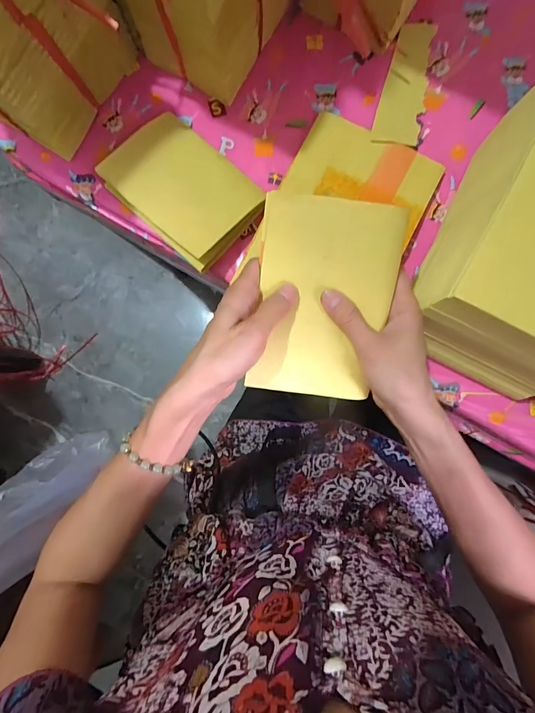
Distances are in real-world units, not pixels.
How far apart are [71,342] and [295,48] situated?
1.08 metres

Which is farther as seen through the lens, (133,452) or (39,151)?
(39,151)

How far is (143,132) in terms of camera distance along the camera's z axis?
41.7cm

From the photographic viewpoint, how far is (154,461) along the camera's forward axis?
0.30 m

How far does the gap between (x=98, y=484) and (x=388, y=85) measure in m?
0.54

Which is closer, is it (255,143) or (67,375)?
(255,143)

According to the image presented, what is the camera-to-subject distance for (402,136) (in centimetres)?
43.3

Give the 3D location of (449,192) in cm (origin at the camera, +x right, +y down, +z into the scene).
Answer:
(21.4, -19.3, 43.5)

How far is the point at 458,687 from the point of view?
0.683 feet

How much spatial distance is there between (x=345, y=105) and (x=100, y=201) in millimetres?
320

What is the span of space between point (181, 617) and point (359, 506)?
0.25 meters

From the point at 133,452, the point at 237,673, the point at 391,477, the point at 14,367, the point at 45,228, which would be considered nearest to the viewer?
the point at 237,673

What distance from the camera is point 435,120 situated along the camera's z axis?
443 mm

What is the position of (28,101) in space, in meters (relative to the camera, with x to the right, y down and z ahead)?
(-0.234, -0.249, 0.361)

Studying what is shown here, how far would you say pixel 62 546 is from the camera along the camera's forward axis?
0.997 ft

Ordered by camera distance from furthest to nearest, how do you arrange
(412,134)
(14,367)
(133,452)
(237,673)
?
(14,367) > (412,134) > (133,452) > (237,673)

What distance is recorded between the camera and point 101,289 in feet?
3.96

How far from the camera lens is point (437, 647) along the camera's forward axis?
0.743ft

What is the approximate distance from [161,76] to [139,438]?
0.45 meters

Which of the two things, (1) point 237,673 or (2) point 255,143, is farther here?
(2) point 255,143

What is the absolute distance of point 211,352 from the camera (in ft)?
0.88

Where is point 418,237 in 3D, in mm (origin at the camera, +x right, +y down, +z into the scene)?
(178, -140, 435)

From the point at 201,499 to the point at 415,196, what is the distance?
0.47 metres
